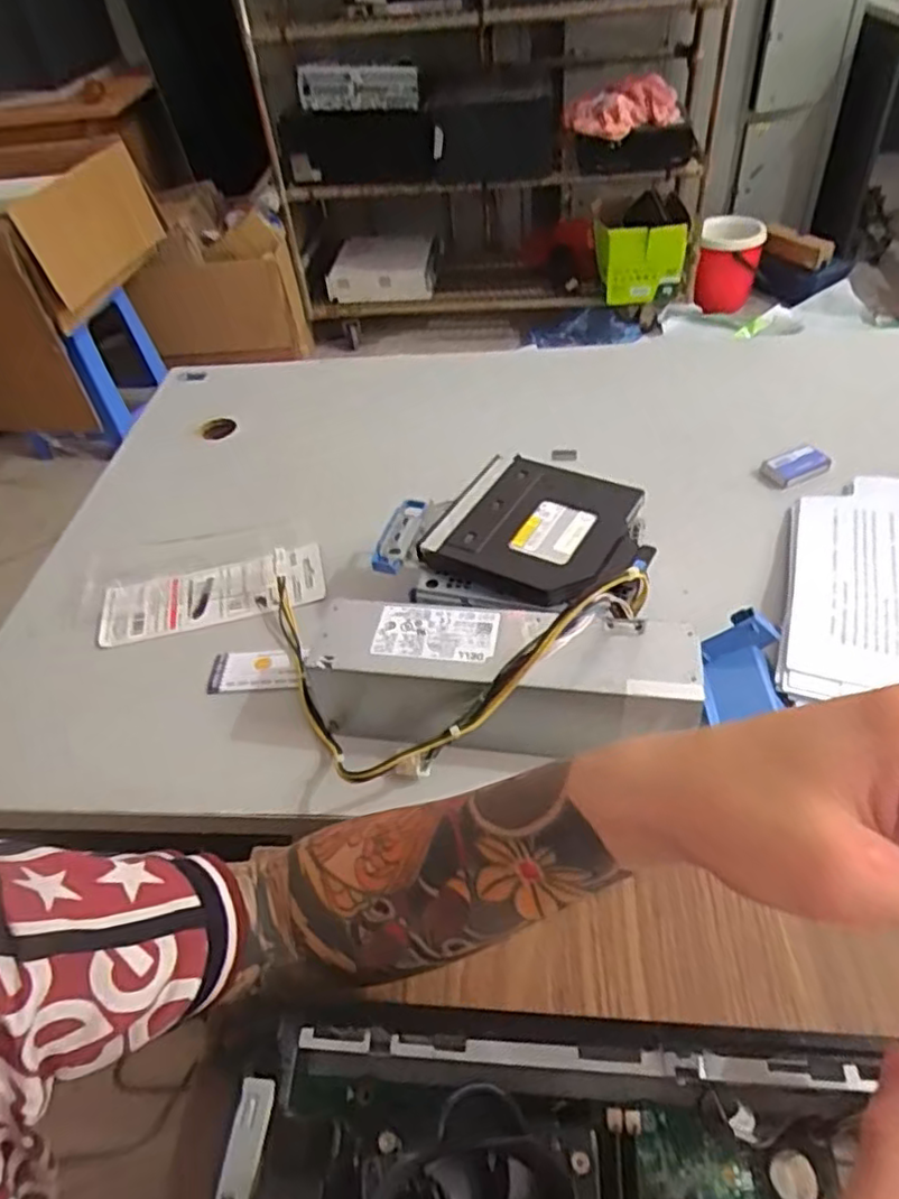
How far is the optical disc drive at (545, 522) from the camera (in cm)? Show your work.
Opposite edges: (448, 508), (634, 559)
Actual size: about 14.5 cm
Size in pixels = sqrt((634 - 448)^2 + (559 - 508)^2) = 193 px
Focal length: about 730 px
Depth = focal length * actual size / size in pixels = 730 * 14.5 / 193 = 54.8 cm
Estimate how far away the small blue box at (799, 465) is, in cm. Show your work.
Opposite edges: (762, 481), (826, 454)
Actual size: about 6.2 cm
Size in pixels = sqrt((826 - 762)^2 + (481 - 454)^2) = 69 px
Depth = focal length * actual size / size in pixels = 730 * 6.2 / 69 = 65.6 cm
